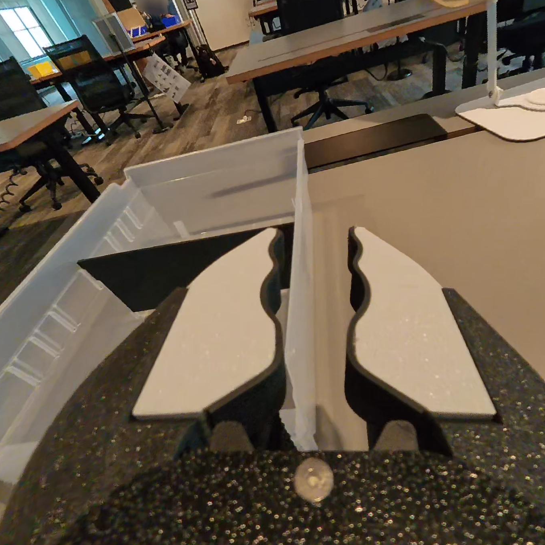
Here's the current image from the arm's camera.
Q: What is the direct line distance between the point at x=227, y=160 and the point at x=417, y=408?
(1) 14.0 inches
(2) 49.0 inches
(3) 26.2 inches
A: 1
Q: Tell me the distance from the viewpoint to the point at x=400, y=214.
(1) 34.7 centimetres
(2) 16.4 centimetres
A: 1
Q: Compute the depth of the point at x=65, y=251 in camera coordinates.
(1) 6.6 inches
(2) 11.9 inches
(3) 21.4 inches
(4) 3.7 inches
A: 2
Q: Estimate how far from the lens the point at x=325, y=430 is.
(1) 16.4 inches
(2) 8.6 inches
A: 2
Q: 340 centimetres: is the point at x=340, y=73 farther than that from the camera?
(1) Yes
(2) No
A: 2
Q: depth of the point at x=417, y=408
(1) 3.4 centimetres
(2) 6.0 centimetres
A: 2
